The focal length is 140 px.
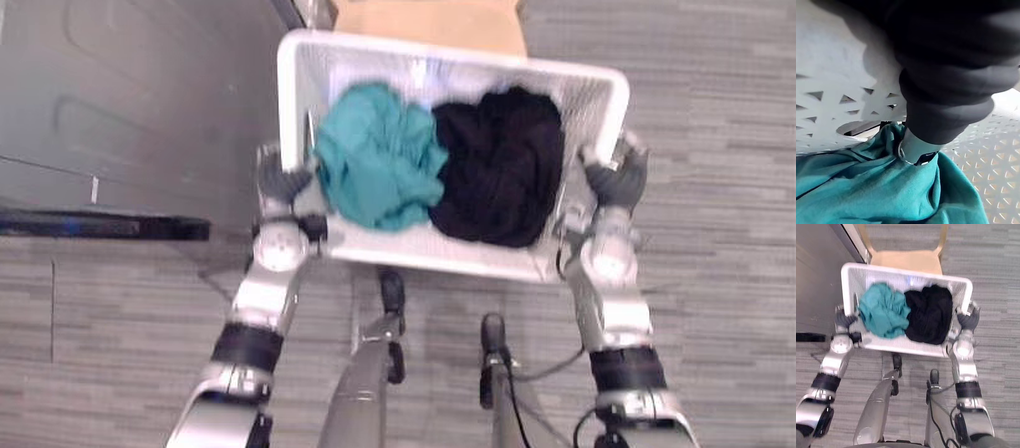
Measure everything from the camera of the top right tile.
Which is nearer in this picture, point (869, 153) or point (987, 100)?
point (987, 100)

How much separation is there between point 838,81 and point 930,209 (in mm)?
102

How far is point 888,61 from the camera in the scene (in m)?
0.062

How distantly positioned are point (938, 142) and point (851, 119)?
0.054 metres

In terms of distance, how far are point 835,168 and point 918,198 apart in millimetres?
64

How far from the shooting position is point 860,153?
0.110 m

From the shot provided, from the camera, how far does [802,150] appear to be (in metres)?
0.108

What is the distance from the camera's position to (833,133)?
0.303 ft

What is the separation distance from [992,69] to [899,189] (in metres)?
0.084

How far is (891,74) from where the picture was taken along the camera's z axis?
2.63 inches

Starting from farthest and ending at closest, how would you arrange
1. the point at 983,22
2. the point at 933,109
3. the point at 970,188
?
the point at 970,188 > the point at 933,109 > the point at 983,22

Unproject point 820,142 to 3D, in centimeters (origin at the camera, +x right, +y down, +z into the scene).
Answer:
(-6.6, 2.3, 10.0)

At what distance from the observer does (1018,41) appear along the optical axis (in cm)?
4.9

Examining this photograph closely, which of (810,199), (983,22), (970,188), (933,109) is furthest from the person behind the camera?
(970,188)

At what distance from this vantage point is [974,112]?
2.70 inches

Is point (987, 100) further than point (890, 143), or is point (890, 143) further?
point (890, 143)

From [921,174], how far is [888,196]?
0.084ft

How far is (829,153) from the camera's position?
12.0 centimetres

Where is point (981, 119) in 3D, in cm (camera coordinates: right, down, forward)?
(3.8, 0.4, 7.6)

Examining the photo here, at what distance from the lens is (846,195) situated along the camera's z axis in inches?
3.47

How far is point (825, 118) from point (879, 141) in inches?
1.83

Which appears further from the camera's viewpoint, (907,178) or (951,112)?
(907,178)

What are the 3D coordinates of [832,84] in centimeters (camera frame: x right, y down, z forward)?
(-3.4, -1.3, 6.2)
